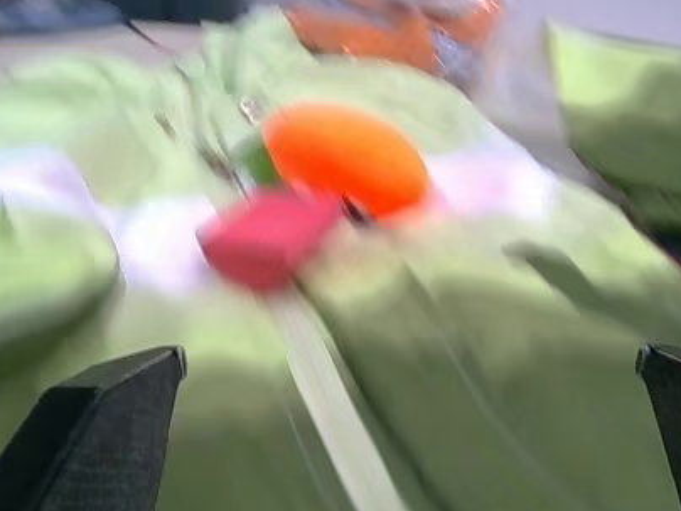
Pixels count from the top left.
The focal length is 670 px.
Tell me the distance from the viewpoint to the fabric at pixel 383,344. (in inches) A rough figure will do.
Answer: 10 inches.
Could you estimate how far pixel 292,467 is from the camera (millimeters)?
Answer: 189 millimeters.
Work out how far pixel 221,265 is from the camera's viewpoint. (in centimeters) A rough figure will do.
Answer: 29 centimeters.
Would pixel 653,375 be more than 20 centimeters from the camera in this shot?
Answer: No.
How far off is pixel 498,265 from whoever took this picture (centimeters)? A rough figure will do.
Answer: 30 centimeters.
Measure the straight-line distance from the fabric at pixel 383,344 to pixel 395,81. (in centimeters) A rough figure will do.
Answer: 32 centimeters.
